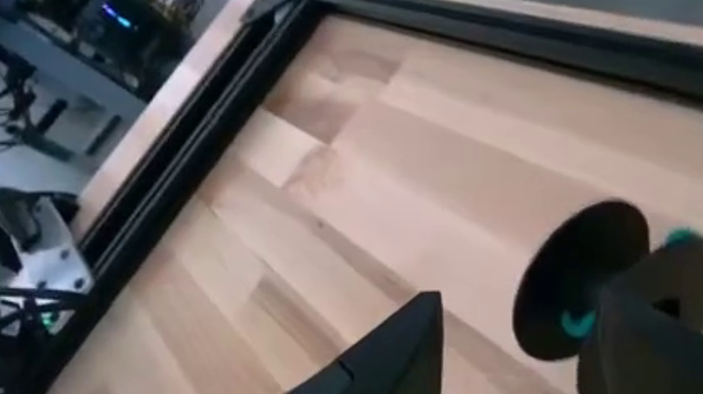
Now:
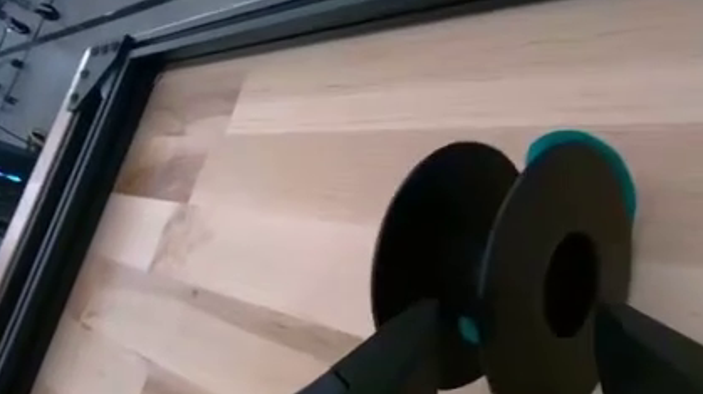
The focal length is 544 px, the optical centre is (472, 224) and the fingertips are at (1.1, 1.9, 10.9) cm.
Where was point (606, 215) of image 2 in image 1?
[698, 296]
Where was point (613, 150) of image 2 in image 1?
out of view
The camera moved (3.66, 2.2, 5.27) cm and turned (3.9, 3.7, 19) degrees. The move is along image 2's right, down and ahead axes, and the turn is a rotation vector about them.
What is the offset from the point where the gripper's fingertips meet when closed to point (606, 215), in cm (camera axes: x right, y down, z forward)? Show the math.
Same point in image 1: (698, 296)
Lens distortion: small
Corrected for the turn = (698, 296) rotated by (-3.9, -3.7, -19) degrees = (677, 260)
Disparity in x = 677 - 606 = 71 px
Pixels from centre = 677 - 472 = 205 px
Depth = (focal length · move right - pixels from centre · move ahead) / disparity = (544 · 3.66 - 205 · 5.27) / 71 = (1991.04 - 1080.35) / 71 = 910.69 / 71 = 12.8 cm
Right of the camera = (x - centre x) · depth / focal length = (606 - 472) · 12.8 / 544 = 3.2 cm
Down from the camera = (y - centre y) · depth / focal length = (215 - 224) · 12.8 / 544 = -0.2 cm
From the fingertips = (right, down, depth) - fingertips = (3.2, -0.2, 12.8) - (1.1, 1.9, 10.9) = (2.1, -2.1, 1.9) cm
Is that point where the fingertips would close? no
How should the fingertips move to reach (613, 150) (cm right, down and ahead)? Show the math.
Same point in image 1: out of view, so can't triangulate
Depth by eye ≈ 16.8 cm
Right of the camera = (x - centre x) · depth / focal length = (613 - 472) · 16.8 / 544 = 4.4 cm
Down from the camera = (y - centre y) · depth / focal length = (150 - 224) · 16.8 / 544 = -2.3 cm
From the fingertips = (right, down, depth) - fingertips = (4.4, -2.3, 16.8) - (1.1, 1.9, 10.9) = (3.3, -4.2, 5.9) cm
Is that point where the fingertips would close? no
